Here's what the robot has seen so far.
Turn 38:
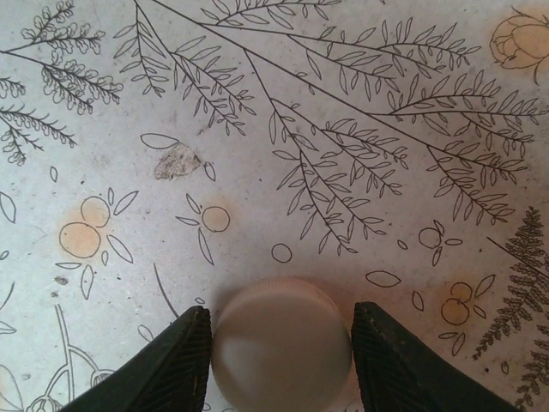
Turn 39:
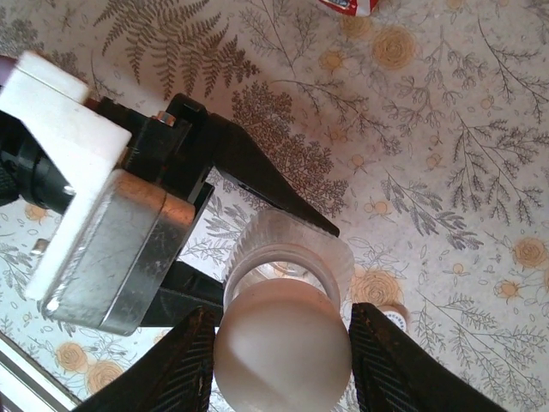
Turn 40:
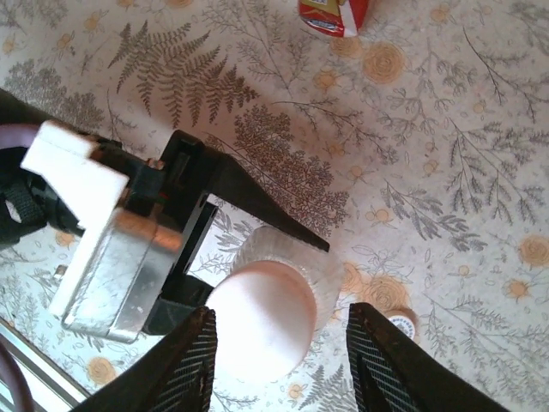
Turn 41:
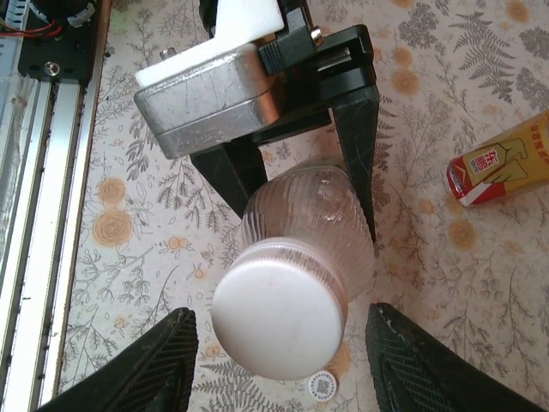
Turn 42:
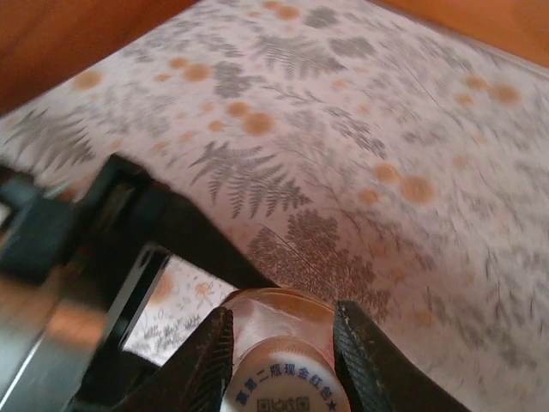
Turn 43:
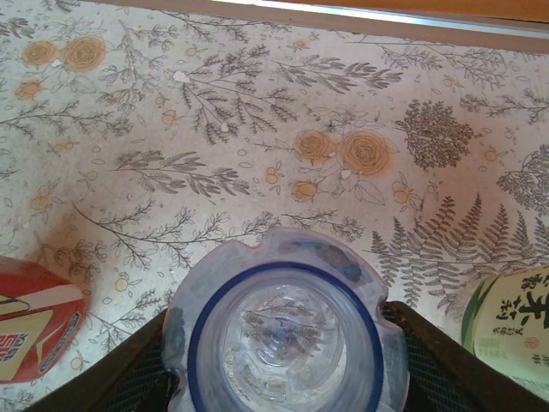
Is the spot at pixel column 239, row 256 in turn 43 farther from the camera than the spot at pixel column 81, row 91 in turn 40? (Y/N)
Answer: N.
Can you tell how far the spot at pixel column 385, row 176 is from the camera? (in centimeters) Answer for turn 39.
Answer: 29.8 cm.
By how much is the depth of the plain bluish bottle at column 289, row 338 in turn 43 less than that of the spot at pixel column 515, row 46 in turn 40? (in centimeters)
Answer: 22.3 cm.
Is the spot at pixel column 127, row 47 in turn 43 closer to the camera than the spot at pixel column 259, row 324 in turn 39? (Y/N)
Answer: N.
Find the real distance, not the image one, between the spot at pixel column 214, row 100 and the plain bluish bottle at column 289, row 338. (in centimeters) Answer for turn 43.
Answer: 23.9 cm.
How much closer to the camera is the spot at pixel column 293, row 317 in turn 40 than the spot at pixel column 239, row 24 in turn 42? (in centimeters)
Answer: 44.3 cm.
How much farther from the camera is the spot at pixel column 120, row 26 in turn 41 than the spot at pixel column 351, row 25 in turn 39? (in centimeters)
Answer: 11.0 cm.
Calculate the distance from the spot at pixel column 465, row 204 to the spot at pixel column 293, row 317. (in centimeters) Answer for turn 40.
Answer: 25.5 cm.
